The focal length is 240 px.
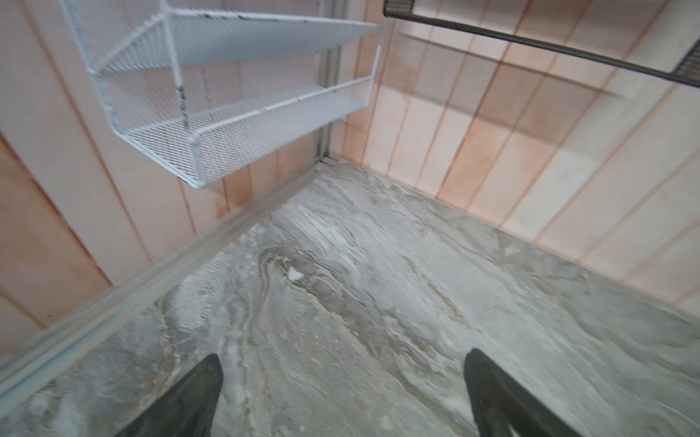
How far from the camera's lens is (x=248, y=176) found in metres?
0.458

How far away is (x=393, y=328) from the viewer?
0.292 m

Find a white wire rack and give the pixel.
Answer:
[227,113]

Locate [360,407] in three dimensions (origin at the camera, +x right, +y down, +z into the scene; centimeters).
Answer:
(1.6, 16.1, 23.1)

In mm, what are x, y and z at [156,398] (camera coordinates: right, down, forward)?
(-163, 141, 213)

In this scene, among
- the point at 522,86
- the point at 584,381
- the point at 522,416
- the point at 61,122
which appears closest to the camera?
the point at 522,416

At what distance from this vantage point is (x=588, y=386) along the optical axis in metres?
0.279

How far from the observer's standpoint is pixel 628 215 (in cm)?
39.7

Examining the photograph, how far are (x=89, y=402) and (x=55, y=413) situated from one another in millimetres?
21

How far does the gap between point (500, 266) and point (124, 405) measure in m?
0.483

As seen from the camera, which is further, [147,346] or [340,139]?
[340,139]

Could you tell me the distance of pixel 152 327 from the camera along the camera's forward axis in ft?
0.828

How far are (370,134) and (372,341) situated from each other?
414 mm

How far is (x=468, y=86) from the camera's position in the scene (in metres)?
0.421

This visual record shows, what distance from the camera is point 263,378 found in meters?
0.235

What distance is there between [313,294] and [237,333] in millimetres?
93

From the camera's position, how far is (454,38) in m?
0.400

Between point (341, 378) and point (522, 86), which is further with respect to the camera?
point (522, 86)
